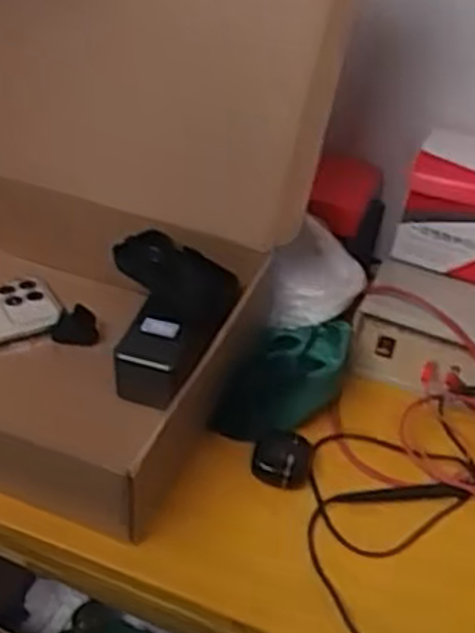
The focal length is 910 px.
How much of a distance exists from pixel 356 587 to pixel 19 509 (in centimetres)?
24.4

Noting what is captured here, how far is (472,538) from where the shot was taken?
664 mm

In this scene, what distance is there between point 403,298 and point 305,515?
0.680ft

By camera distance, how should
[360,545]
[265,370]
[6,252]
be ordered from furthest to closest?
[6,252]
[265,370]
[360,545]

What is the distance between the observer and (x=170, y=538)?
628 millimetres

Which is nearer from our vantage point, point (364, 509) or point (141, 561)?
point (141, 561)

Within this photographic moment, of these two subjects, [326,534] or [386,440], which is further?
[386,440]

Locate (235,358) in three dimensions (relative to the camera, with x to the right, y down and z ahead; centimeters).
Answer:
(-0.2, 3.5, 73.2)

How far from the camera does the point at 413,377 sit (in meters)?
0.797

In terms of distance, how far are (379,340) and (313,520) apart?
19.0cm

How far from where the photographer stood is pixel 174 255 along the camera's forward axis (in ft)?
2.511

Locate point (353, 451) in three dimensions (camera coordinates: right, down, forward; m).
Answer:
(0.093, 0.109, 0.726)

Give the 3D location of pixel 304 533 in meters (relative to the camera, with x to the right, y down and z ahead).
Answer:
(0.049, 0.160, 0.658)

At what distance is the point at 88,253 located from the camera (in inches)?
32.78

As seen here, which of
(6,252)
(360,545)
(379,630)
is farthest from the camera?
(6,252)

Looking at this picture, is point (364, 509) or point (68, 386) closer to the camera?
point (364, 509)

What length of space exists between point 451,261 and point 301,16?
241 millimetres

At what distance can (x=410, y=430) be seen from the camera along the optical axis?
29.38 inches

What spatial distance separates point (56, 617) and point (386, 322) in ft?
1.658

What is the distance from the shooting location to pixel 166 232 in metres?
0.772

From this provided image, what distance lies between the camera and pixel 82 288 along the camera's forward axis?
2.787ft

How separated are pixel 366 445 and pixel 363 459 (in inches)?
0.57

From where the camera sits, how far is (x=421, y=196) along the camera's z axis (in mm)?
783
